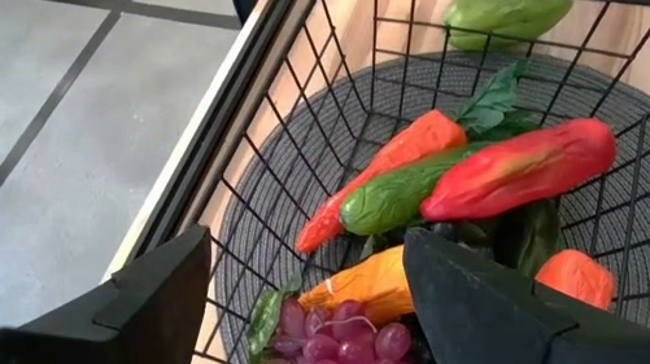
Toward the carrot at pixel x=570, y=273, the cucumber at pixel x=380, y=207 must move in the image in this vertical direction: down.
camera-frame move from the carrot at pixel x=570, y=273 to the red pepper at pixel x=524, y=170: 0.5 centimeters left, 5.3 centimeters up and 3.1 centimeters forward
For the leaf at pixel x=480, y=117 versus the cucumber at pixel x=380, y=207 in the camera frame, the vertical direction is up.
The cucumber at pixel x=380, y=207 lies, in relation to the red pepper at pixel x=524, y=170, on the left side of it in the image.
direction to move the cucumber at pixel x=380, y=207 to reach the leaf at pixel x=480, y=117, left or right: right
